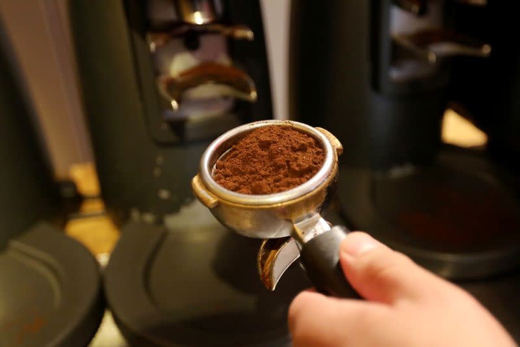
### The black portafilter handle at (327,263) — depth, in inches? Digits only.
13.3

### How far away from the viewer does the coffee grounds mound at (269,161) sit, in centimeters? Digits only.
36.0

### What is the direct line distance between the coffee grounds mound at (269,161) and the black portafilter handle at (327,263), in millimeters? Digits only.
61

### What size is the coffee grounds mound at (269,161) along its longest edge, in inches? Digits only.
2.2

